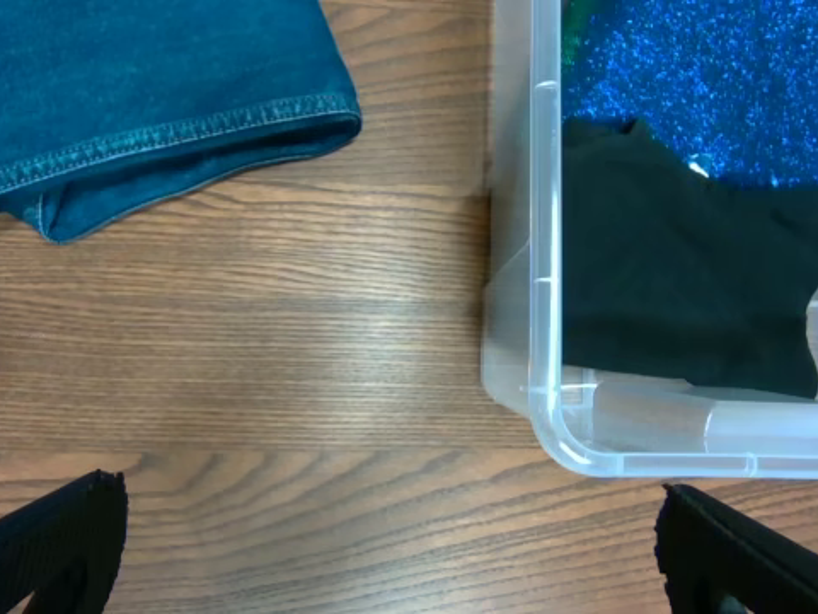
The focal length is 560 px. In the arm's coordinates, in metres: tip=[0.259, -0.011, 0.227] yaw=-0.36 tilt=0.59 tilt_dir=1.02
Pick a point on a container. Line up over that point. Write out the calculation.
Container: pixel (759, 446)
Going straight down, the gripper lands at: (335, 414)
Error right in the picture ≈ 0.181 m
Error up in the picture ≈ -0.007 m
Picture right, in the arm's axes = (cos(yaw), sin(yaw)) = (cos(-0.36), sin(-0.36)) = (0.936, -0.352)
Picture up, in the arm's axes = (-sin(yaw), cos(yaw)) = (0.352, 0.936)
Move = error right × picture right + error up × picture up = 0.181 × (0.936, -0.352) + (-0.007) × (0.352, 0.936) = (0.167, -0.070) m
New position = tip + move = (0.259, -0.011) + (0.167, -0.070) = (0.426, -0.081) m
Distance to move = √(0.167² + (-0.070)²) = 0.181 m
Already lined up (within 0.02 m)? 0.181 ≥ 0.02, so no
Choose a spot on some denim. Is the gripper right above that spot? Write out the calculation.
Denim: pixel (101, 103)
Going straight down, the gripper lands at: (335, 414)
Error right in the picture ≈ -0.125 m
Error up in the picture ≈ 0.158 m
Picture right, in the arm's axes = (cos(yaw), sin(yaw)) = (cos(-0.36), sin(-0.36)) = (0.936, -0.352)
Picture up, in the arm's axes = (-sin(yaw), cos(yaw)) = (0.352, 0.936)
Move = error right × picture right + error up × picture up = -0.125 × (0.936, -0.352) + 0.158 × (0.352, 0.936) = (-0.061, 0.192) m
New position = tip + move = (0.259, -0.011) + (-0.061, 0.192) = (0.198, 0.181) m
Distance to move = √((-0.061)² + 0.192²) = 0.201 m
Lined up (within 0.02 m)? 0.201 ≥ 0.02, so no
